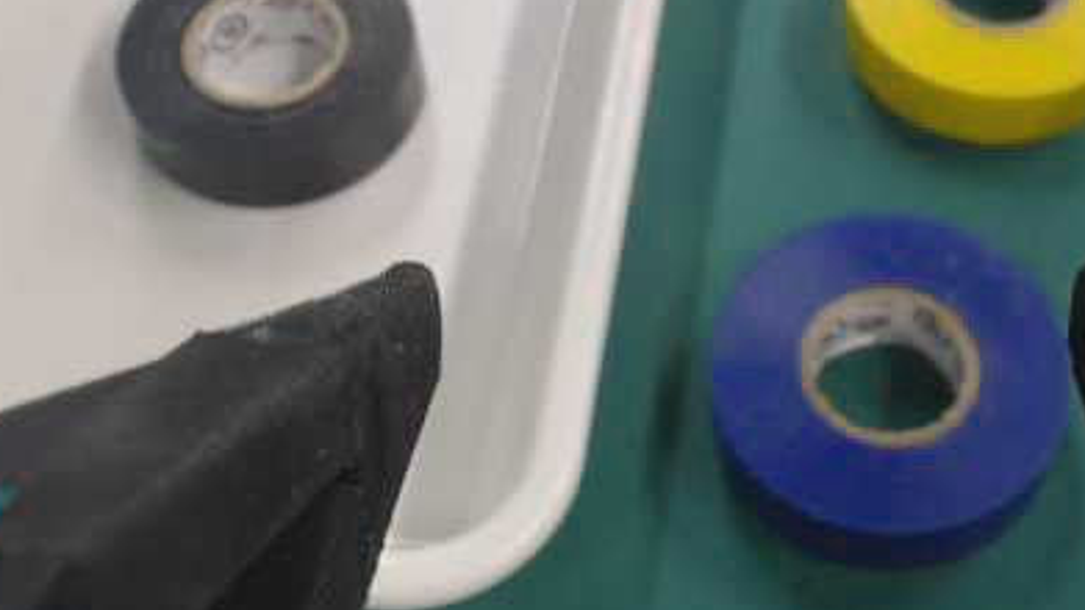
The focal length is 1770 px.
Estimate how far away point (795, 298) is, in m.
0.37
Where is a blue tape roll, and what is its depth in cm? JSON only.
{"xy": [864, 497], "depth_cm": 34.6}
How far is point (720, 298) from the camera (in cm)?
39.1
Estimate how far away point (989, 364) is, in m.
0.36
